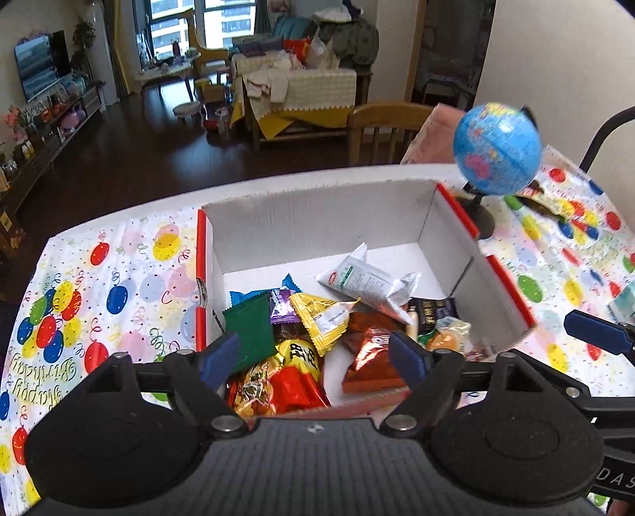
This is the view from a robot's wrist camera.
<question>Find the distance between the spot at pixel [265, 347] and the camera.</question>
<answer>~230 mm</answer>
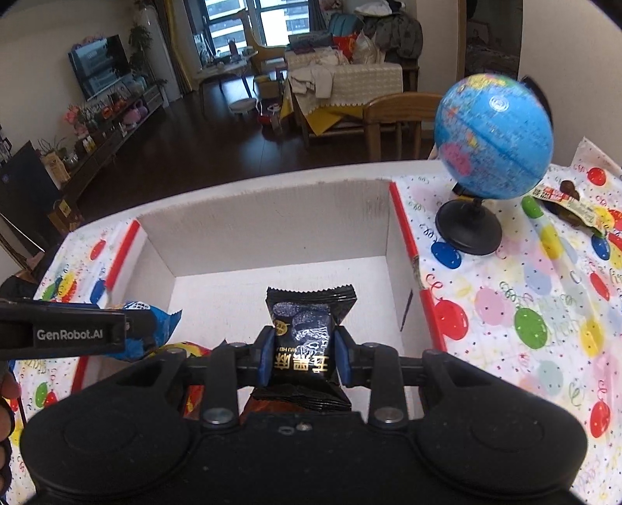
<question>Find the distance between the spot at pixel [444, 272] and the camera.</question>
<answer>~307 mm</answer>
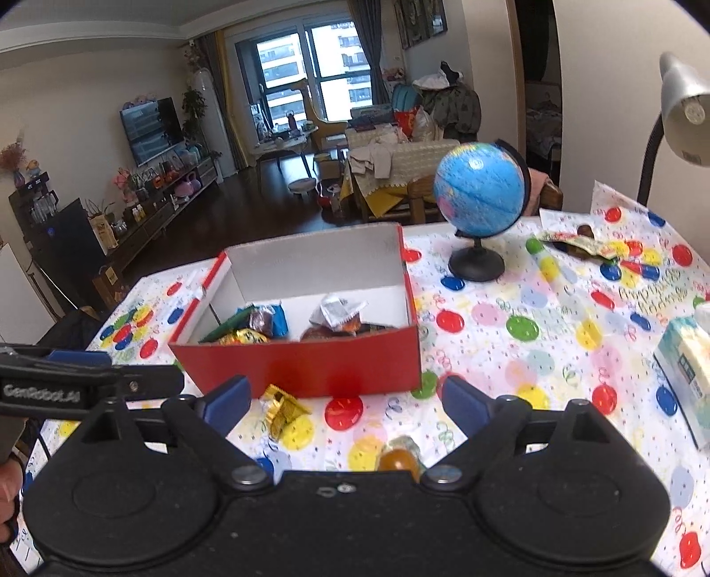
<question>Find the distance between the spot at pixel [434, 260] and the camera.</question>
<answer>~561 mm</answer>
